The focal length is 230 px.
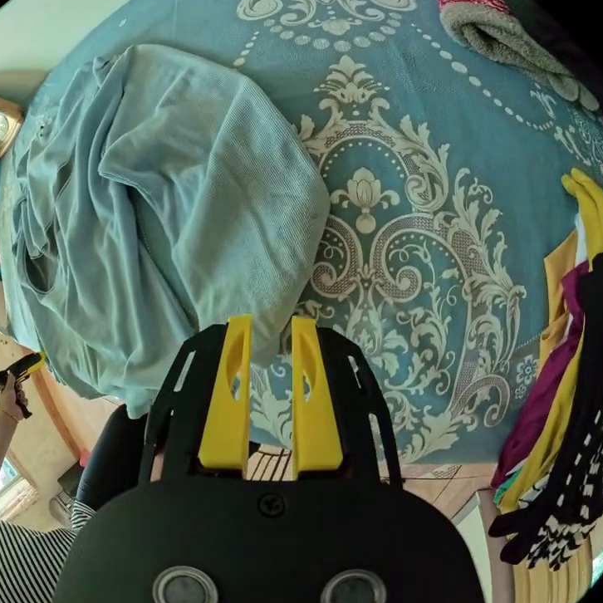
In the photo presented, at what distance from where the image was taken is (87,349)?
422 mm

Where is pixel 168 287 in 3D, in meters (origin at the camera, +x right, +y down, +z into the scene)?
(-0.215, -0.026, 0.340)

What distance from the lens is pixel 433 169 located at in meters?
0.232

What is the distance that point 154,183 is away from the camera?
29.4 centimetres

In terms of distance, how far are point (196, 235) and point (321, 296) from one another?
184 mm

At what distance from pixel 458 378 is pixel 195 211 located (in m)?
0.425

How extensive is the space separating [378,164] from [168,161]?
296 millimetres

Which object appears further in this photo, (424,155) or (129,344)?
(129,344)

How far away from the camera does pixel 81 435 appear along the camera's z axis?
84.77 inches

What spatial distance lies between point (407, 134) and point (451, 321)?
0.758 ft

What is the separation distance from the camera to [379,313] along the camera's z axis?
28.1 centimetres

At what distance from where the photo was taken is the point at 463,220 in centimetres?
23.7

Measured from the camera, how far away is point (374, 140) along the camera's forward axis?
0.239 metres

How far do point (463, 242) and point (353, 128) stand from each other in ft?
0.607

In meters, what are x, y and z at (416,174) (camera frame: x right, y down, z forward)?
(0.136, -0.149, 0.237)

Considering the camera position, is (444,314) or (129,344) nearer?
(444,314)

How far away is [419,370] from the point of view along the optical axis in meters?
0.282

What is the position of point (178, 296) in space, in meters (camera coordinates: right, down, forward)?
(-0.198, -0.011, 0.344)

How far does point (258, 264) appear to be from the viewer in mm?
287

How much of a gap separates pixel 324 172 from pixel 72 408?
3.951 meters
